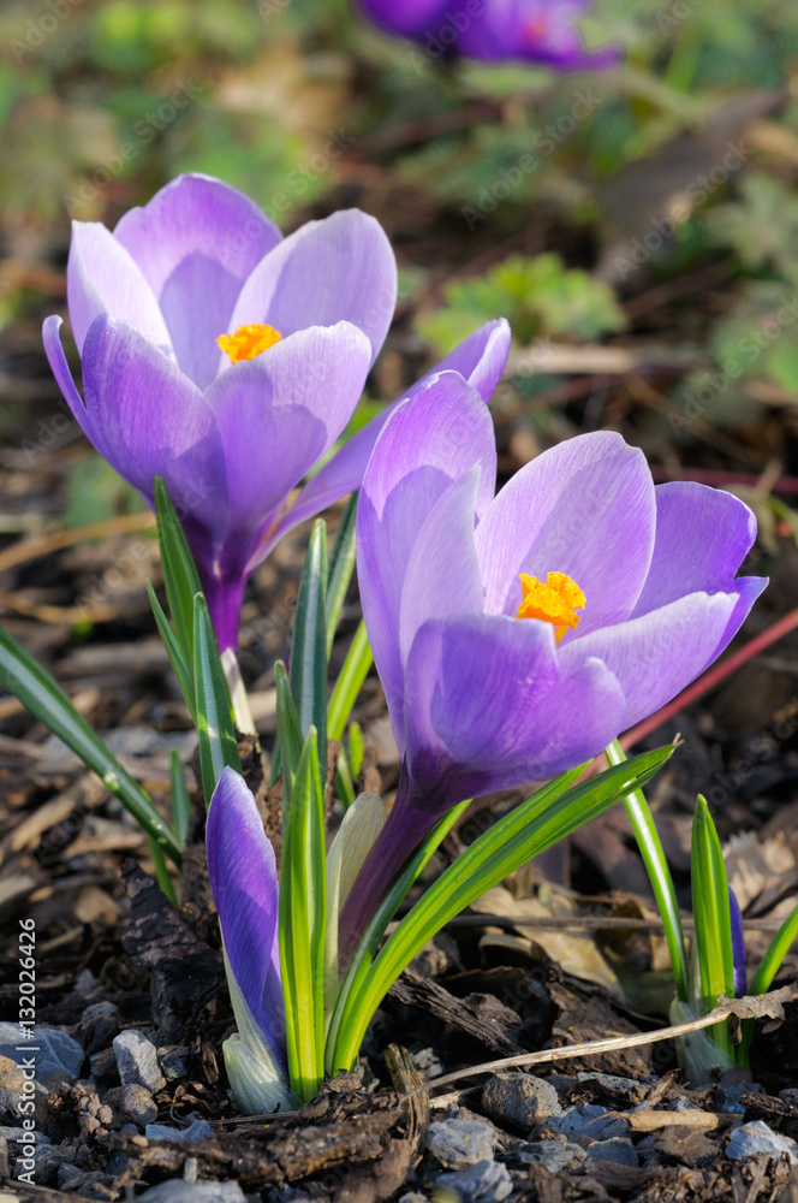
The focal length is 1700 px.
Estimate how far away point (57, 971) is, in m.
0.289
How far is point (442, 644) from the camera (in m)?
0.196
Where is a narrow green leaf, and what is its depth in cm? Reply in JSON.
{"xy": [304, 925], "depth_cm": 21.6}
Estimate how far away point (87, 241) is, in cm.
24.4
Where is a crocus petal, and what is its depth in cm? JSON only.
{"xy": [408, 502], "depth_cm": 21.5}
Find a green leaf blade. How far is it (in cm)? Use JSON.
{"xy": [212, 704], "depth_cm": 24.2}
